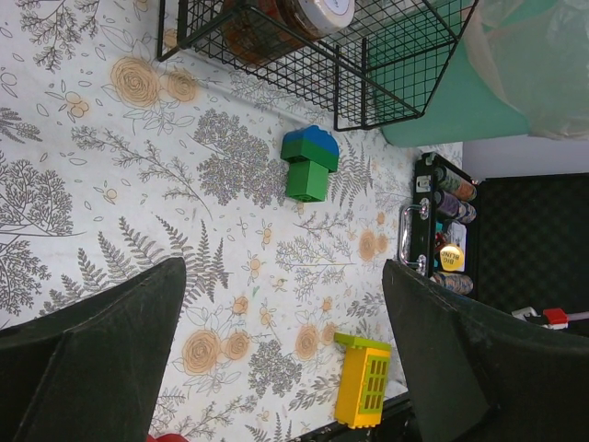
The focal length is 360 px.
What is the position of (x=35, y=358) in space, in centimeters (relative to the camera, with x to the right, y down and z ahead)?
(-4.3, 2.3, 6.1)

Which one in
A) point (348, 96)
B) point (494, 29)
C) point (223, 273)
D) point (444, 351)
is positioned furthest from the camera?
point (348, 96)

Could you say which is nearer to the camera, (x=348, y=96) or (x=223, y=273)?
(x=223, y=273)

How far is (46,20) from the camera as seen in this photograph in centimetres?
24.3

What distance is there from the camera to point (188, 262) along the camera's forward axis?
31.9 cm

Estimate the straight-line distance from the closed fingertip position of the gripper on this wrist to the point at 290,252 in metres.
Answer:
0.261

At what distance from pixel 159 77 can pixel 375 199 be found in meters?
0.351

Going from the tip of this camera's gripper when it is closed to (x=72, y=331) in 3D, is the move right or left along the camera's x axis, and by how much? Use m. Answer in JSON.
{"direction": "left", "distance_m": 0.043}

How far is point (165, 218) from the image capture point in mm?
303

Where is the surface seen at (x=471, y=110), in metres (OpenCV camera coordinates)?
(0.232, -0.143, 0.450)

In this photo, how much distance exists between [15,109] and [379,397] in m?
0.497

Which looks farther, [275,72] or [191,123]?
[275,72]

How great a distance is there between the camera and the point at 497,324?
0.081 m

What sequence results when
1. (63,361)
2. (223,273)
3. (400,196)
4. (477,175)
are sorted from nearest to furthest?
(63,361) → (223,273) → (400,196) → (477,175)

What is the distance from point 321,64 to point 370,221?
22.6cm

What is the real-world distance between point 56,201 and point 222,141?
0.500 ft

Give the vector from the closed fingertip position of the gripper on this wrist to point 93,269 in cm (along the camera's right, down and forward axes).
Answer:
(-14.1, 1.5, 11.4)

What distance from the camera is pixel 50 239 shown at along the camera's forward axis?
244mm

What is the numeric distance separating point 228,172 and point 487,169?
67.7cm

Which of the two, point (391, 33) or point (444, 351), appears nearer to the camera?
point (444, 351)

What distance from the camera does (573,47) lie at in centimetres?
35.0

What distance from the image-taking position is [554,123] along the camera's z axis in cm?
40.8

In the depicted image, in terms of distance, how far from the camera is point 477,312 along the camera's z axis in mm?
89

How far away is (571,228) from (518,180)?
0.129 metres

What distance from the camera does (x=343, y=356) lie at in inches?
18.89

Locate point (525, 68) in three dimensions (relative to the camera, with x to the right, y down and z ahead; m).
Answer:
(0.255, -0.167, 0.381)

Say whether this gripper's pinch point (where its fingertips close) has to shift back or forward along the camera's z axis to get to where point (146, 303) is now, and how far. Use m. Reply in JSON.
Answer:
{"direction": "back", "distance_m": 0.040}
